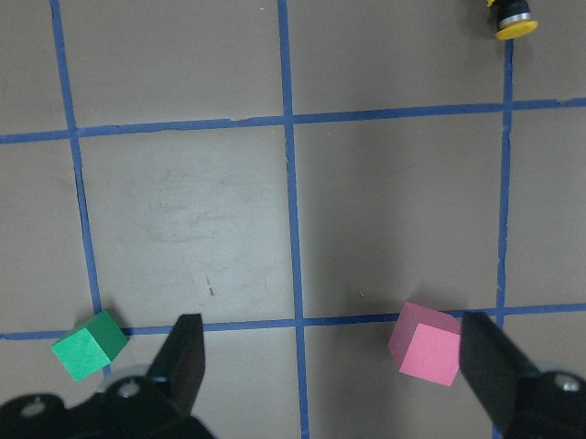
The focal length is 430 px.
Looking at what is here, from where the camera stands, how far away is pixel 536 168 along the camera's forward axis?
47.5cm

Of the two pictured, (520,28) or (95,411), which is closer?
(95,411)

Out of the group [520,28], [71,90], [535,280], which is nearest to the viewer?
[520,28]

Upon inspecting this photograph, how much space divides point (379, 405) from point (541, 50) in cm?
44.5

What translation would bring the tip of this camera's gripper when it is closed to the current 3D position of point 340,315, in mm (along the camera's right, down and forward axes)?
(35, 77, 346)

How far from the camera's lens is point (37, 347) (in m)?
0.513

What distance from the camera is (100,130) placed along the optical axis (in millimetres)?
467

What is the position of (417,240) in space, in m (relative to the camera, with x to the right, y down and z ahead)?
(0.133, 0.025, 0.489)

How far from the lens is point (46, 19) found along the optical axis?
1.466 feet

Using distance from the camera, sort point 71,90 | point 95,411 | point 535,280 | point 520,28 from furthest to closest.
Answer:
point 535,280
point 71,90
point 520,28
point 95,411

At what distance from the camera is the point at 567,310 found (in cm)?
50.4

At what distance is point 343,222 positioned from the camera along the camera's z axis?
0.485 m

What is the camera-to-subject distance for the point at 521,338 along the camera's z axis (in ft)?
1.673

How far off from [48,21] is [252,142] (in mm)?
246

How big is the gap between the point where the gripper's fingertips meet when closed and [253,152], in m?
0.337

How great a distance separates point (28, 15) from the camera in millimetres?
446

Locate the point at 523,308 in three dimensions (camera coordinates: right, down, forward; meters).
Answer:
(0.263, 0.107, 0.504)

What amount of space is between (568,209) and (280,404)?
0.407 meters

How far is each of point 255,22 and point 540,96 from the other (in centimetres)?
31.6

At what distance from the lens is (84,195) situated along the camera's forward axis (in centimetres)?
48.0

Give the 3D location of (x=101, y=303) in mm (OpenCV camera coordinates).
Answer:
(-234, 100, 503)

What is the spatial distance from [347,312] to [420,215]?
141 millimetres

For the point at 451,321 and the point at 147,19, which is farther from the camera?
the point at 451,321

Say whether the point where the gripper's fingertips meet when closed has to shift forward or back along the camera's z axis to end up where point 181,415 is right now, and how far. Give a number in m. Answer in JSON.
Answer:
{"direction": "back", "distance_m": 0.075}

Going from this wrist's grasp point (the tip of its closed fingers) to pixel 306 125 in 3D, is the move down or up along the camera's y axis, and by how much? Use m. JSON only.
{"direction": "up", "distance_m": 0.139}

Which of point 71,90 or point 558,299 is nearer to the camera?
point 71,90

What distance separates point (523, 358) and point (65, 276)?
1.669 feet
